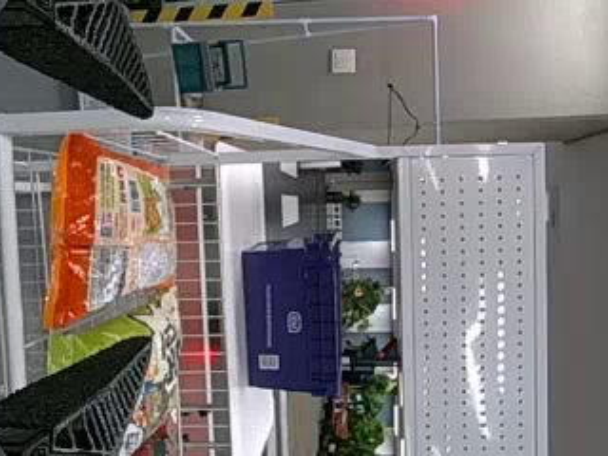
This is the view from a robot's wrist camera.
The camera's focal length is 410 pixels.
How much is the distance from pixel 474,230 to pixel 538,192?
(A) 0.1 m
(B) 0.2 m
A
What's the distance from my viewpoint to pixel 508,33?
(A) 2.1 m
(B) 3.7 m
A
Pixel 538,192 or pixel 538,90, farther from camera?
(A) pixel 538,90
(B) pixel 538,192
A
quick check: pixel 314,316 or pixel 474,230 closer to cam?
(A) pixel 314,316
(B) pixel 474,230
B
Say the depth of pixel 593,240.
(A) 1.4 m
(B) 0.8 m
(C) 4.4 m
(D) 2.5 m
D
